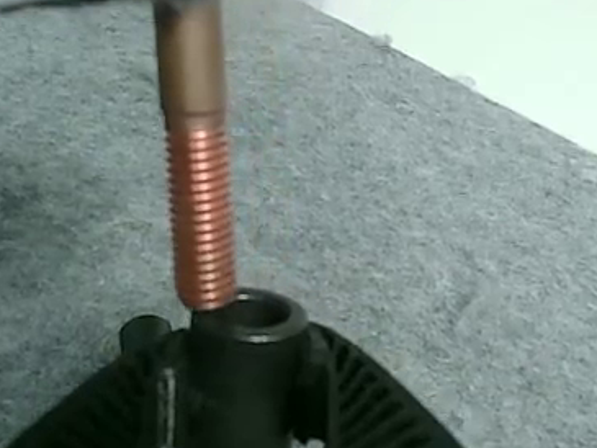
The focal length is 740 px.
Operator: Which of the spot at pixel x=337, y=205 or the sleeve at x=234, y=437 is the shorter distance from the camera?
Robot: the sleeve at x=234, y=437
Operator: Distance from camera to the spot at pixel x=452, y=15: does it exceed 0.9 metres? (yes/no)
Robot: no
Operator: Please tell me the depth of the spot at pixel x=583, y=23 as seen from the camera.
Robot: approximately 0.429 metres
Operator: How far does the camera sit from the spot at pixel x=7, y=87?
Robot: approximately 0.351 metres
